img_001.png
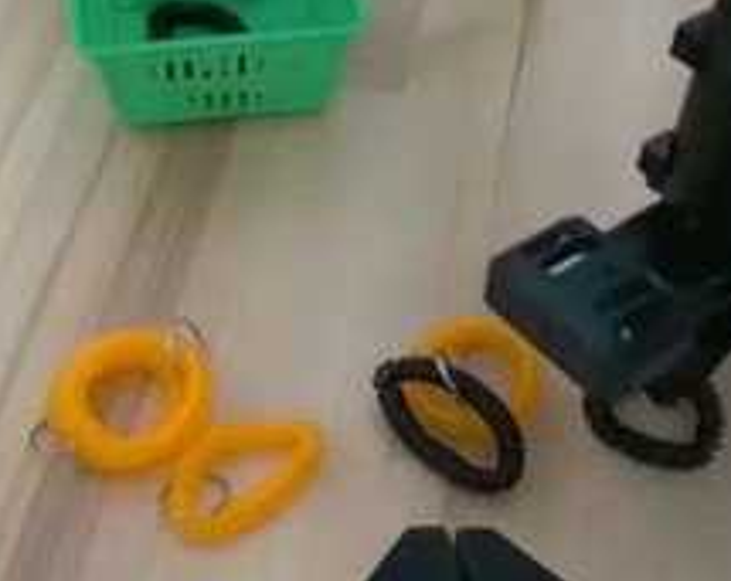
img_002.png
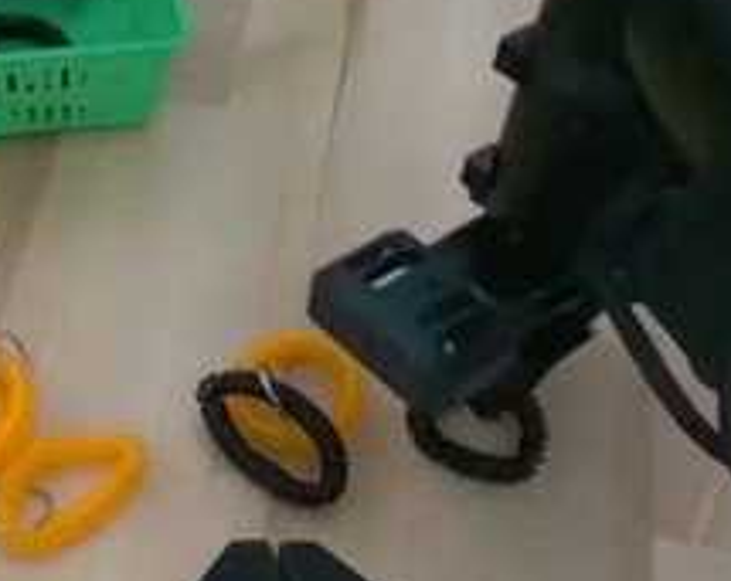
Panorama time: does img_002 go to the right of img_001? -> yes
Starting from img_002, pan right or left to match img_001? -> left
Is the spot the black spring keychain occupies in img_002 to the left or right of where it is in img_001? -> left
